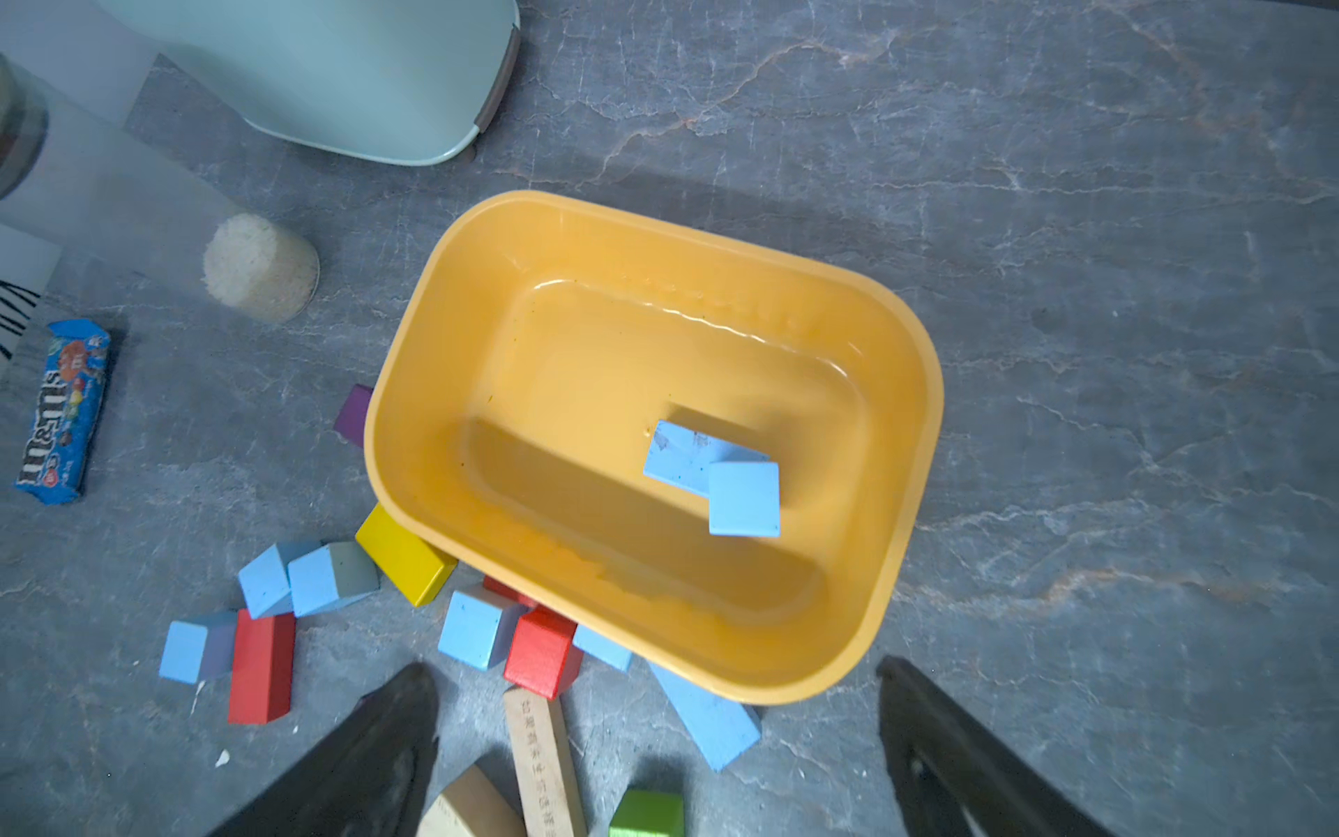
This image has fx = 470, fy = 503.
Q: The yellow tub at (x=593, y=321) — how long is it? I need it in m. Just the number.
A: 0.244
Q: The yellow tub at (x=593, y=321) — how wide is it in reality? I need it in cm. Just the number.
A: 16.3
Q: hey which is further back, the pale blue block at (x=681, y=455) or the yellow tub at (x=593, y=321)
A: yellow tub
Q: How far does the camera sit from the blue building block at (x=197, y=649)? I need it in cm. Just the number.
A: 27.4
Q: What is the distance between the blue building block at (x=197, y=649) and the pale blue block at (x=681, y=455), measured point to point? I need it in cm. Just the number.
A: 30.4
